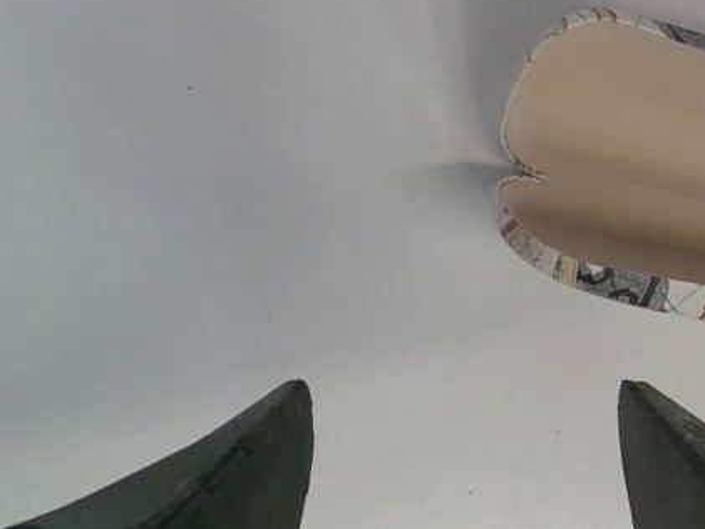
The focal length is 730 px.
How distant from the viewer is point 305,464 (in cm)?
14.3

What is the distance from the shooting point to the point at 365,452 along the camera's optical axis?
22.7cm

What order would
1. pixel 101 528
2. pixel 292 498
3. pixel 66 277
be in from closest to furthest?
pixel 101 528
pixel 292 498
pixel 66 277

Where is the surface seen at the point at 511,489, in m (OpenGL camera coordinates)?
(0.054, -0.076, -0.235)

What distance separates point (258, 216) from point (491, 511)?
0.399 ft

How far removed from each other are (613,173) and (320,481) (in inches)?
5.53

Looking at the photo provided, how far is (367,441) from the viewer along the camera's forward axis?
22.7 centimetres

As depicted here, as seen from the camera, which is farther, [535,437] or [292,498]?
[535,437]

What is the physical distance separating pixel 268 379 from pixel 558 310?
3.98 inches

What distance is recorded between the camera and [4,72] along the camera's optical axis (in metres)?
0.220

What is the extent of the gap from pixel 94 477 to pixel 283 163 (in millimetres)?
106

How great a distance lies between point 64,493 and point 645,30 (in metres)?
0.211

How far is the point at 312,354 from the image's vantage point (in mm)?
228

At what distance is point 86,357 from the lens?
21.5cm

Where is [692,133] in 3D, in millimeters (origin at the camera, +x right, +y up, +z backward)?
(113, 44, -229)

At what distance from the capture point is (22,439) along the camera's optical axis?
0.686ft

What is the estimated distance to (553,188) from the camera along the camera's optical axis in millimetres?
236

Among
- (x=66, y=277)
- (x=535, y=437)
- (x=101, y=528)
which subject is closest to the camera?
(x=101, y=528)

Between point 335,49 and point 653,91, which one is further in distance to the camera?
point 335,49

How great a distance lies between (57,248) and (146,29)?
0.069 m

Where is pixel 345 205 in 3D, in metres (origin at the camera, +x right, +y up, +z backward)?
(-0.001, 0.019, -0.235)

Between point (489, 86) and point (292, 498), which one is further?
point (489, 86)

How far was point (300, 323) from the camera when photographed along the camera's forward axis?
228 mm
